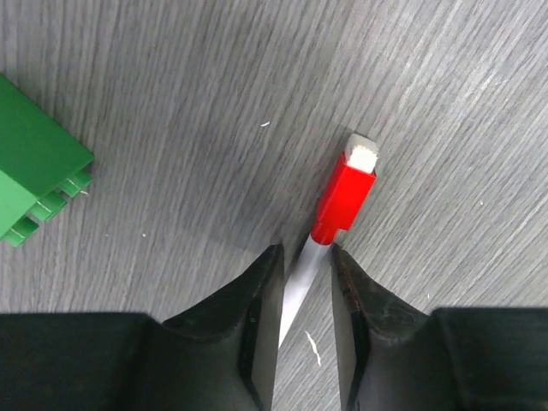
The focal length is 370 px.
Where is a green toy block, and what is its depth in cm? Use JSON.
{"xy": [5, 157], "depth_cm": 10.4}
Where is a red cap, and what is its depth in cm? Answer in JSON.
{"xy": [343, 195], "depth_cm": 12.3}
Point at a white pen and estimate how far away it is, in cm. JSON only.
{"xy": [302, 276], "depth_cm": 14.7}
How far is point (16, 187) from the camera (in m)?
0.104
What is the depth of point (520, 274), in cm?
15.4
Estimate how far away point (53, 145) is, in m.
0.120
